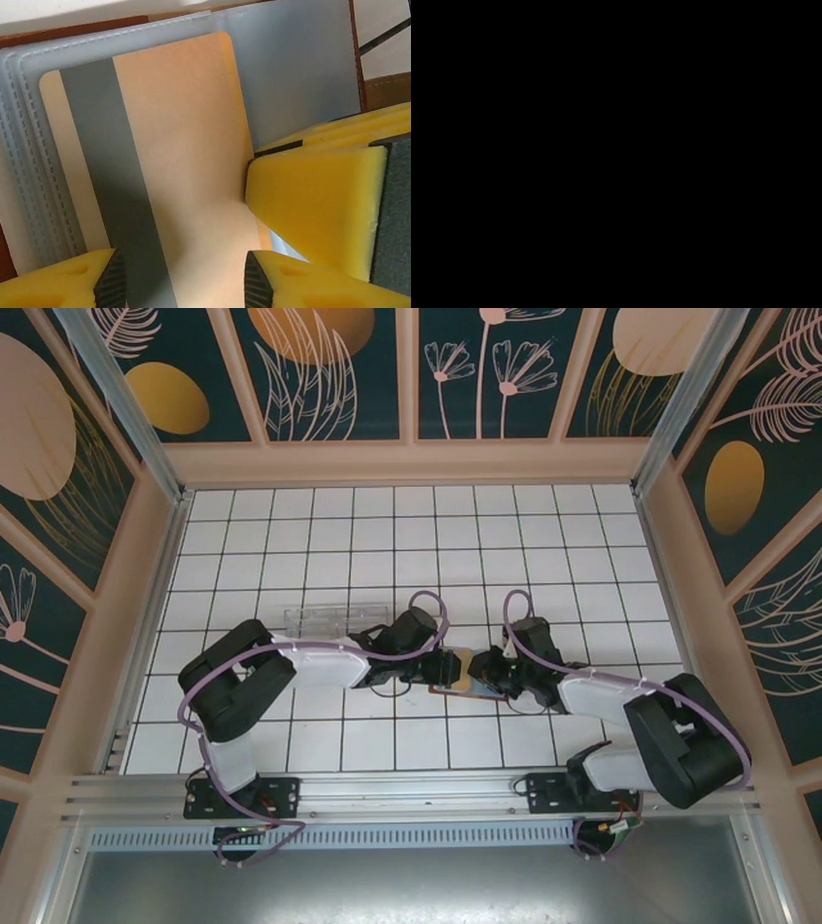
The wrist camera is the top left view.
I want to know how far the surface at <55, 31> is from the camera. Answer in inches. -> 3.5 inches
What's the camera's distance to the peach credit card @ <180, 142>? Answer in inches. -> 4.0 inches
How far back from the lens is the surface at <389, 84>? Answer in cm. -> 16.6 centimeters
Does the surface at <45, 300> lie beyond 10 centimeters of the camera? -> no
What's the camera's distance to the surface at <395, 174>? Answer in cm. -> 8.5 centimeters
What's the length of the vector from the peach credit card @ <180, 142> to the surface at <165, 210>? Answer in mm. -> 18 millimeters
